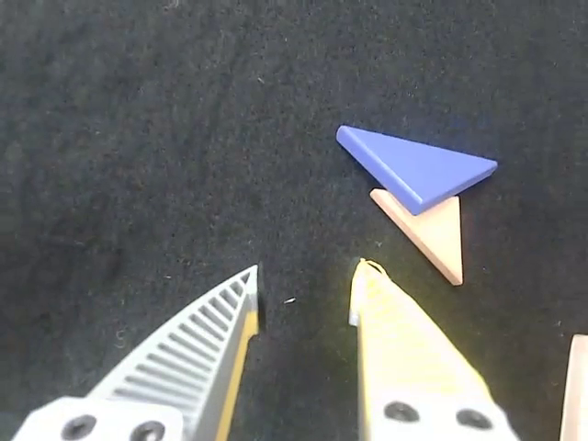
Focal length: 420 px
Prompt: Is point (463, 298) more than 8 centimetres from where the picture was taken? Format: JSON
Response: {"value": true}

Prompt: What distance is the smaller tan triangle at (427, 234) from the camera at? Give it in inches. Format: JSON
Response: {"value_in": 6.5}

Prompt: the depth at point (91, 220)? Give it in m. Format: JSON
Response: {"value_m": 0.164}

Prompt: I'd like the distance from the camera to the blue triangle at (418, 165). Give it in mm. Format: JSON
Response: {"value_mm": 168}

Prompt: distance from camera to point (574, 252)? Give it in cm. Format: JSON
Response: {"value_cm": 17.1}

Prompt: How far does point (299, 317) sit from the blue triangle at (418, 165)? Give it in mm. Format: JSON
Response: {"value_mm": 76}

